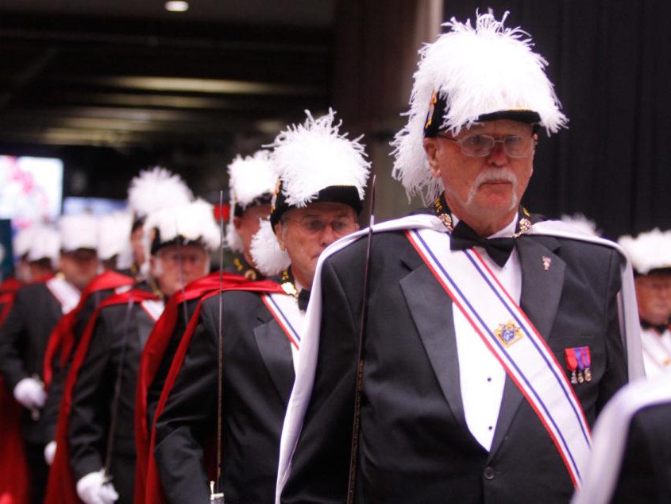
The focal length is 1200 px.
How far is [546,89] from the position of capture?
8.39ft

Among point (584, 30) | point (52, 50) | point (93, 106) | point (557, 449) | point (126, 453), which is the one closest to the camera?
point (557, 449)

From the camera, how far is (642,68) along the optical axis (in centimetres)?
586

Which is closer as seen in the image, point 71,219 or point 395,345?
point 395,345

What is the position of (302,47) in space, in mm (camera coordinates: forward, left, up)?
(10311, 288, 1763)

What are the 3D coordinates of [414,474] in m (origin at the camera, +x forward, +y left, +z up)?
(2.36, -0.15, -0.44)

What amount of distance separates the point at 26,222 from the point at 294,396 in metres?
12.0

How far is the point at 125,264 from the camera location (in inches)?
263

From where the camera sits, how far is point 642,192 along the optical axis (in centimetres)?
591

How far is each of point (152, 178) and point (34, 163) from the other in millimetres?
11053

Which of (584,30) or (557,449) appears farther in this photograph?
(584,30)

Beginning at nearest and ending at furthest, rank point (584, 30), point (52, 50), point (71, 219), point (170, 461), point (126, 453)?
1. point (170, 461)
2. point (126, 453)
3. point (584, 30)
4. point (71, 219)
5. point (52, 50)

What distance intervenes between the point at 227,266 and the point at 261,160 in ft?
1.30

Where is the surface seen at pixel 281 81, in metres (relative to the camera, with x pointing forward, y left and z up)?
(12.25, 0.55, 1.74)

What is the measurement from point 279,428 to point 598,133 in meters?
3.12

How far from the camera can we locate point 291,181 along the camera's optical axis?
3.40m

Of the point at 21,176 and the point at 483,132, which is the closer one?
the point at 483,132

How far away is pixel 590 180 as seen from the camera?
5733 mm

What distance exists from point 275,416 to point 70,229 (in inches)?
173

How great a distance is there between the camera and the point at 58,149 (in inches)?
688

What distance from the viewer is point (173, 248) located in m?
4.94

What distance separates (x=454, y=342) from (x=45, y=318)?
5.17 m

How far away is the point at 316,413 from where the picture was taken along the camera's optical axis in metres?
2.61
